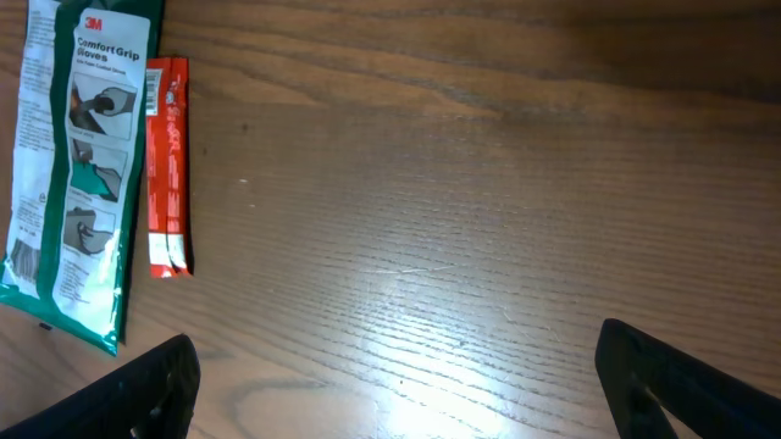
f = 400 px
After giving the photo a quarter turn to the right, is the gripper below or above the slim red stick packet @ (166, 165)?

below

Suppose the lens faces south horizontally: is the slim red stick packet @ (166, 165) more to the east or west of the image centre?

east

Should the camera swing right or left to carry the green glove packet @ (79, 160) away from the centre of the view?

right

